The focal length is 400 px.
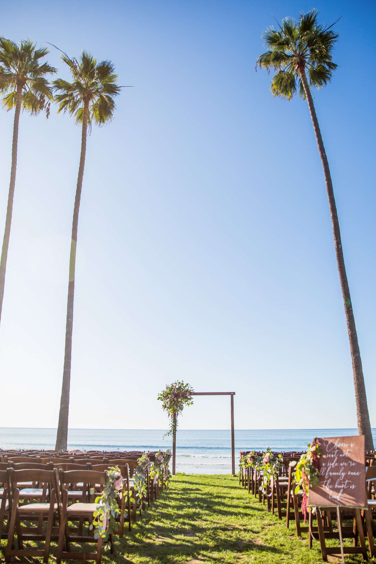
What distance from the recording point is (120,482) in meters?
4.67

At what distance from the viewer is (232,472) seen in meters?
15.6

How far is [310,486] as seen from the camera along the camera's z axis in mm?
4361

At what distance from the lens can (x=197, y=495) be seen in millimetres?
9802

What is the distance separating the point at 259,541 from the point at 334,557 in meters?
1.10

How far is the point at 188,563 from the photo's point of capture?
14.4 feet

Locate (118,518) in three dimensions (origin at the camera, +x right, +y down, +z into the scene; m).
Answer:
(-1.08, 3.65, 6.16)

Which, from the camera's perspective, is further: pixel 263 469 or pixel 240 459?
pixel 240 459

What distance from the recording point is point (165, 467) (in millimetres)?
10838

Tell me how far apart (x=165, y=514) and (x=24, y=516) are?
10.0 ft

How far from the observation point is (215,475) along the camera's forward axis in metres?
15.5

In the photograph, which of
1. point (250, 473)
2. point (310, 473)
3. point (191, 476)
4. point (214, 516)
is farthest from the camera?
point (191, 476)

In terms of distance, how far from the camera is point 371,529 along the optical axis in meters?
4.71

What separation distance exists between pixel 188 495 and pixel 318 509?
19.9 feet

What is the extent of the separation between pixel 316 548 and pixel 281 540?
54 centimetres

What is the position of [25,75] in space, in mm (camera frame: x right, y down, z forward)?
(-6443, -8211, 15795)

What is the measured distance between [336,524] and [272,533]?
4.27 ft

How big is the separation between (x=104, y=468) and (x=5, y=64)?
15938 mm

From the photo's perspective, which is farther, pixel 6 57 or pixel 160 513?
pixel 6 57

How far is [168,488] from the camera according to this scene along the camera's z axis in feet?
37.3

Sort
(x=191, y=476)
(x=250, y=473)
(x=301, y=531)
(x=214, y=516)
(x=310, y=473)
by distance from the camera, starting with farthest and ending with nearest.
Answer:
(x=191, y=476) → (x=250, y=473) → (x=214, y=516) → (x=301, y=531) → (x=310, y=473)

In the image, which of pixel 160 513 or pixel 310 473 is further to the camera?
pixel 160 513

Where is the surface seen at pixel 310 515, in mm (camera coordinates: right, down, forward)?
(1502, 2869, 4901)
